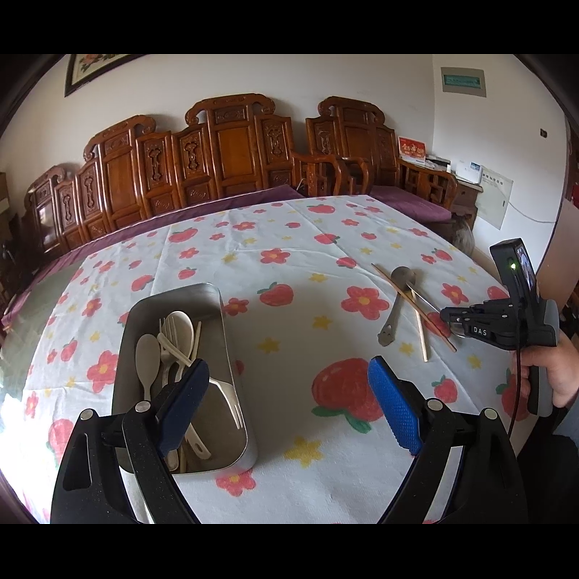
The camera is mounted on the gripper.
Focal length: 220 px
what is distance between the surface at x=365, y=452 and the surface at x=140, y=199 Approx. 1424 mm
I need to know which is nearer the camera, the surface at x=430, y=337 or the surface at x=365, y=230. The surface at x=430, y=337
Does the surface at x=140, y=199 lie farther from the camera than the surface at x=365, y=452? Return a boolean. True
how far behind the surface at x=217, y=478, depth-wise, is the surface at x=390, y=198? Approx. 842 mm
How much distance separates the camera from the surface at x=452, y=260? Approx. 393 mm
